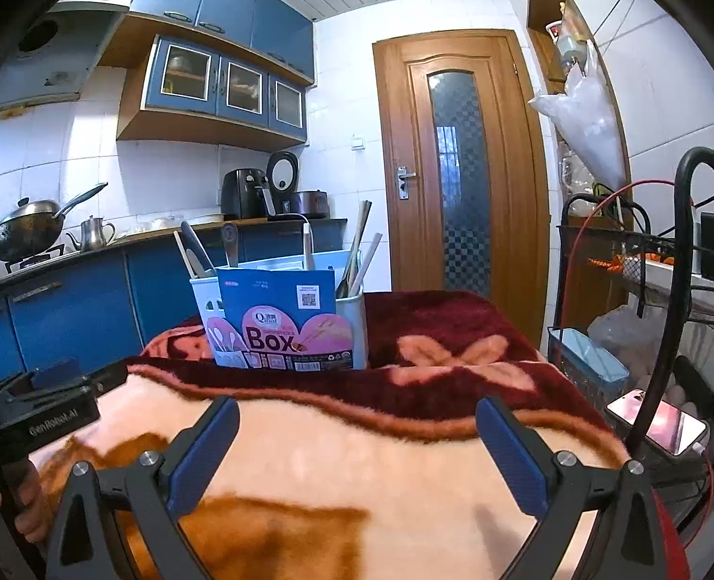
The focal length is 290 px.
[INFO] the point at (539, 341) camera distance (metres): 1.3
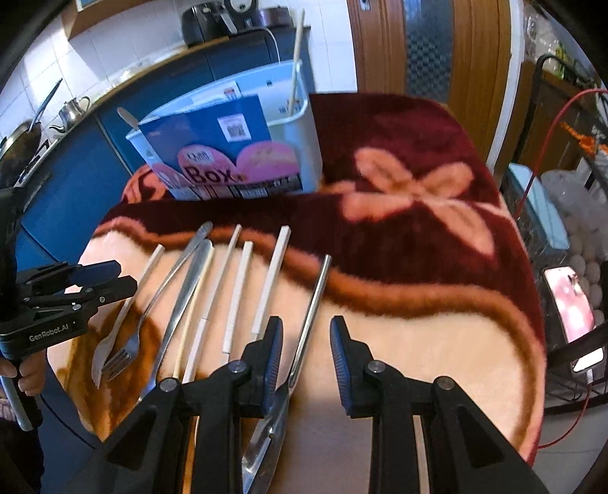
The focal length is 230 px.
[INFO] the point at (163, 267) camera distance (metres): 0.2
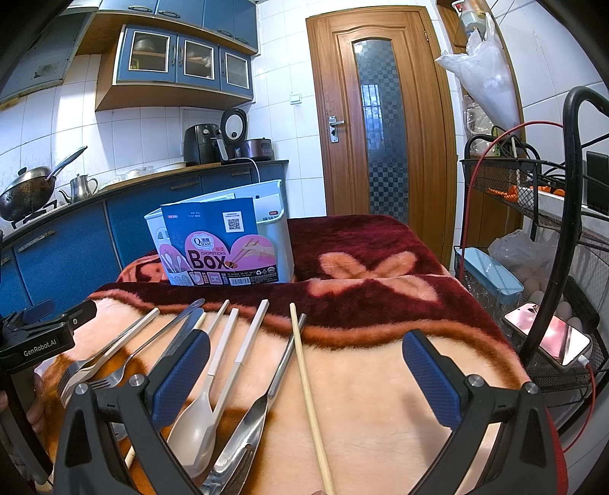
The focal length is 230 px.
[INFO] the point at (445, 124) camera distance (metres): 1.0
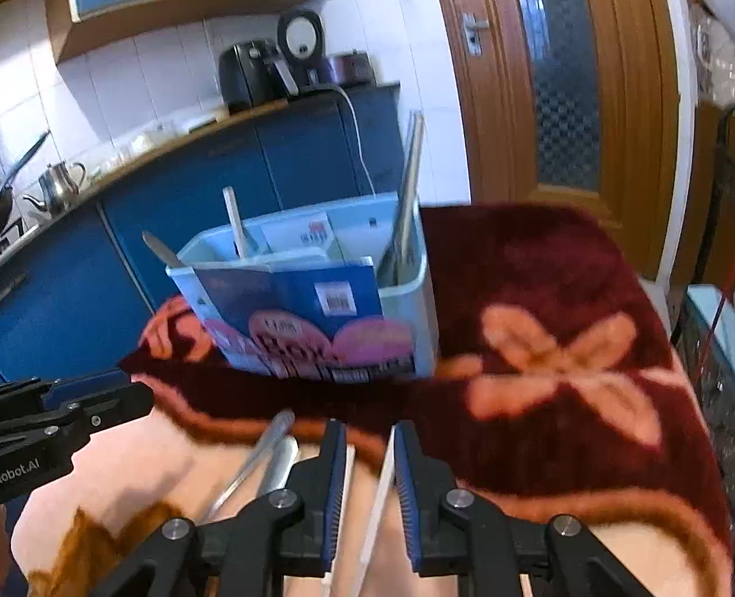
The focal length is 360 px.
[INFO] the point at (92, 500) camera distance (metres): 0.2
